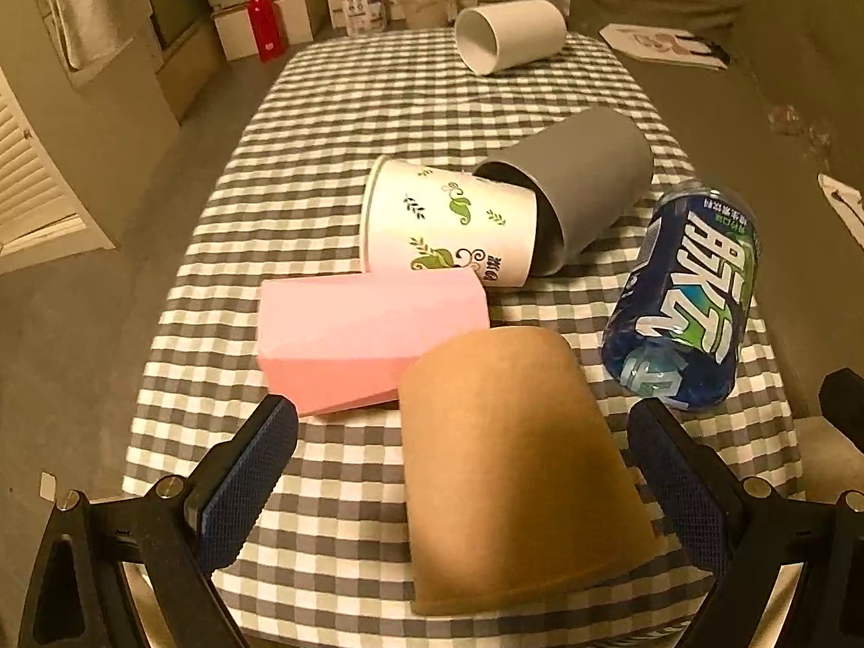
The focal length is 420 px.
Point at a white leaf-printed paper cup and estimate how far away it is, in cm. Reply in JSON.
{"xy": [422, 216], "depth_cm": 18.8}
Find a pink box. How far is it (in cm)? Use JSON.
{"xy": [340, 340], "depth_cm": 15.6}
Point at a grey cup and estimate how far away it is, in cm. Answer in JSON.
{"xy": [586, 167], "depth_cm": 20.4}
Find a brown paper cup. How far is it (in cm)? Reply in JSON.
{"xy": [523, 505], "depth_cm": 9.8}
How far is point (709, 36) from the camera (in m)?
0.93
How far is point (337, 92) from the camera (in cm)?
36.8
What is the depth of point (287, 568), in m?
0.15
